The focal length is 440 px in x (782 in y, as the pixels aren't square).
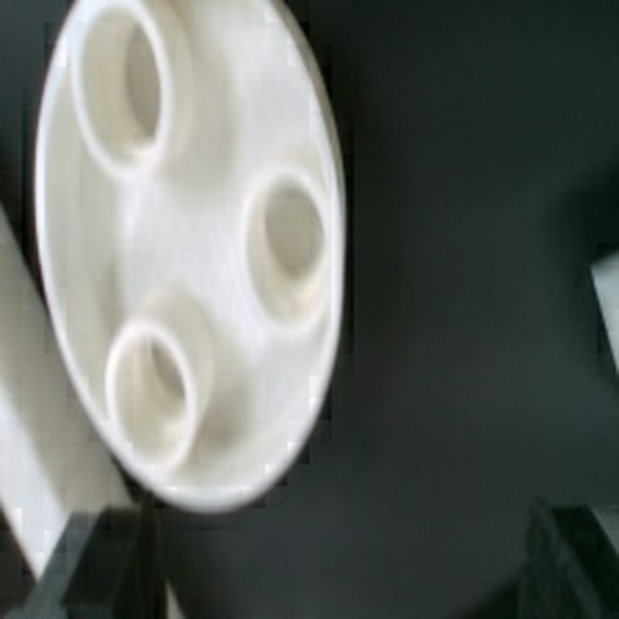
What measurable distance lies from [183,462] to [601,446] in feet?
0.526

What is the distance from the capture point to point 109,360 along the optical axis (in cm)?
14.8

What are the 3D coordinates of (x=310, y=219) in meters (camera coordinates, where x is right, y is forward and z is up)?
(-0.001, 0.156, 0.017)

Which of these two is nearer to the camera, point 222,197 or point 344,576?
point 222,197

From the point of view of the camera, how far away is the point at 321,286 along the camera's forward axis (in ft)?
0.469

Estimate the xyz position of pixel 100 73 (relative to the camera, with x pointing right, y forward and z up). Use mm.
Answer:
(-68, 140, 42)

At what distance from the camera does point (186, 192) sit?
0.514 ft

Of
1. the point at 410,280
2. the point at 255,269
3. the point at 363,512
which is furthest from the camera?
the point at 363,512

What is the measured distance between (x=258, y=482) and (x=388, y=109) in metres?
0.087

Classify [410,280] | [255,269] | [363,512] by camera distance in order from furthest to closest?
[363,512] → [410,280] → [255,269]

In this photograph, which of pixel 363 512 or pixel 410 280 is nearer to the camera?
pixel 410 280

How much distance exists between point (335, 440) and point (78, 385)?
9.6 centimetres

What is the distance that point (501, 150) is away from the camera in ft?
0.507

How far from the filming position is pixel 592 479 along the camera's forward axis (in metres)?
0.175

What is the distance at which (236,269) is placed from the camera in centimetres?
15.9

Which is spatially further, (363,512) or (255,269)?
(363,512)

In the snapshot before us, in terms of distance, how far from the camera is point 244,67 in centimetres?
14.6

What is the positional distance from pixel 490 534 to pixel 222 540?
11.5 centimetres

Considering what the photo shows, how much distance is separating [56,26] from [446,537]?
0.622 ft

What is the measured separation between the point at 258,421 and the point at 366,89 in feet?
0.261

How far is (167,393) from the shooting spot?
0.564 feet

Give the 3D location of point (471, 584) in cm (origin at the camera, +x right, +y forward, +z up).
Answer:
(6.8, 18.8, -6.8)

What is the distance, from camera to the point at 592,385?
0.167 meters
